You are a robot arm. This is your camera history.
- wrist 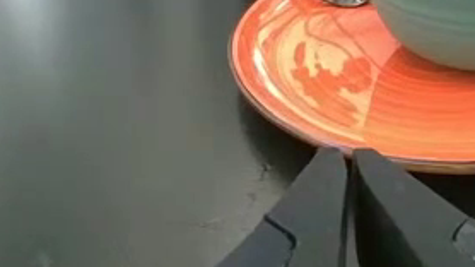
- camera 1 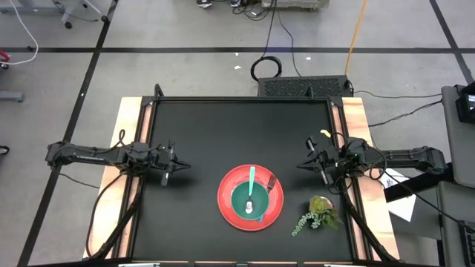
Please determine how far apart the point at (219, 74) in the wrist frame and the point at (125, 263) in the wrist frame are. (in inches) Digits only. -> 6.2
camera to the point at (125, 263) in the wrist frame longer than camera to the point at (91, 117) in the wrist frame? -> No
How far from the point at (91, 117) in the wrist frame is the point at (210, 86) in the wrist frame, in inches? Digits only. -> 3.1
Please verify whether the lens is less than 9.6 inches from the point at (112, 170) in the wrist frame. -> No
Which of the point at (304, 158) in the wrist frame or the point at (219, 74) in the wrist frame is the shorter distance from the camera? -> point at (304, 158) in the wrist frame
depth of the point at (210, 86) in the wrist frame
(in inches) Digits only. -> 14.9
